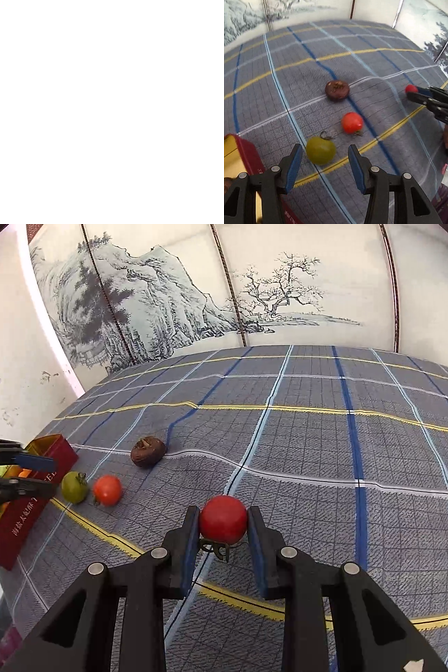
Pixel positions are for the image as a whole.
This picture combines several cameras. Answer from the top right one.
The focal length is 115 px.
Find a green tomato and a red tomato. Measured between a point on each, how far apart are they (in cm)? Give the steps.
Green tomato: at (321, 153), depth: about 13.0 cm
Red tomato: at (352, 122), depth: about 15.5 cm
Offset across the image: about 5.4 cm
Depth offset = 15.5 - 13.0 = 2.5 cm
Total distance = sqrt(offset across the image^2 + depth offset^2) = sqrt(5.4^2 + 2.5^2) = 6.0 cm
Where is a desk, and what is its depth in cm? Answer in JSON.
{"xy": [287, 69], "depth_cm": 22.2}
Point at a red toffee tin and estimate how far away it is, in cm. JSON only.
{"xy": [249, 154], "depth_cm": 12.2}
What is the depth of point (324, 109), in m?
0.19
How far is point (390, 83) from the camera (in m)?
0.22
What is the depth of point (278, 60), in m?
0.25
